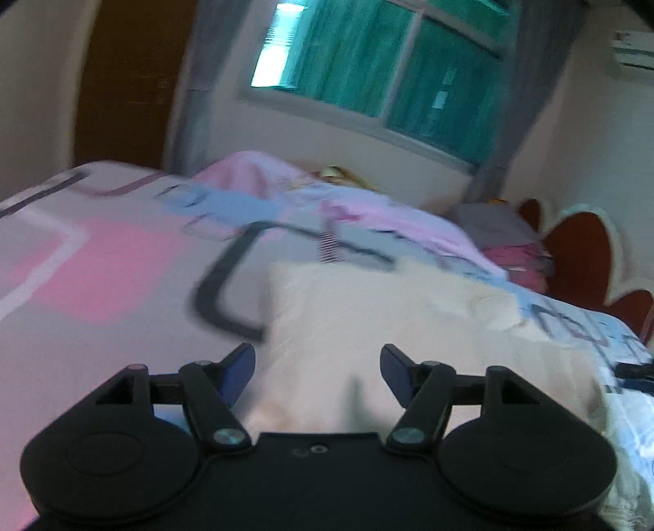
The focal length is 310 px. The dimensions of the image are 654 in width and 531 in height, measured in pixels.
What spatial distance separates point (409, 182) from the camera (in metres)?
1.810

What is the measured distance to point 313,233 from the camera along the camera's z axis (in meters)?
0.480

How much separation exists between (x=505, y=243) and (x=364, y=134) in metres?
1.016

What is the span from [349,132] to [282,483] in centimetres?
184.9

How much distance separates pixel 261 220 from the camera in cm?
45.7

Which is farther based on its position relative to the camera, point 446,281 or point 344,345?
point 446,281

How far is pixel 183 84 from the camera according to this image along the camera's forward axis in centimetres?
133.3

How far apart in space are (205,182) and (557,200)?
203.5 cm

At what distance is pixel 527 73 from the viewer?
1309mm

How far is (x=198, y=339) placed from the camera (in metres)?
0.238

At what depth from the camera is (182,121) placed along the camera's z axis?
140.8 cm

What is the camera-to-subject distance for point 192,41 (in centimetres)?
117.9

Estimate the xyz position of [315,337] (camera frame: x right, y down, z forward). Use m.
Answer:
(-0.008, 0.049, 0.257)

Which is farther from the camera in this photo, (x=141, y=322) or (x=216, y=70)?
(x=216, y=70)

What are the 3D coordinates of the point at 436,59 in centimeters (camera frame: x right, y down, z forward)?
(69.9, -138.8, 145.3)

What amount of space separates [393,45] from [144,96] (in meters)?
1.545

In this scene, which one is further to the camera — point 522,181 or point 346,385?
point 522,181
